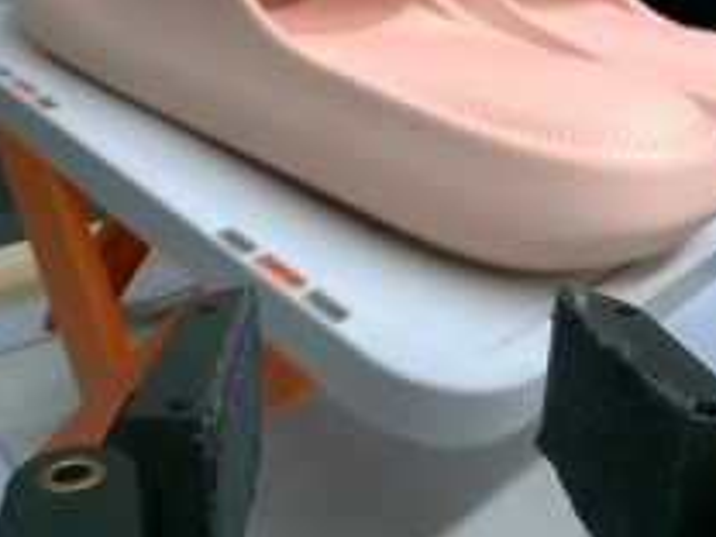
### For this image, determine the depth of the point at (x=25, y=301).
435 mm from the camera.

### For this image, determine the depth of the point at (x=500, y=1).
244 mm from the camera.

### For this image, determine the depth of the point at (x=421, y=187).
156 mm from the camera.

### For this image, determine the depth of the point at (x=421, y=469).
333 mm from the camera.

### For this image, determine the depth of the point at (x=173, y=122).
204 mm from the camera.

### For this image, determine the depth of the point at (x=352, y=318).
135 mm from the camera.

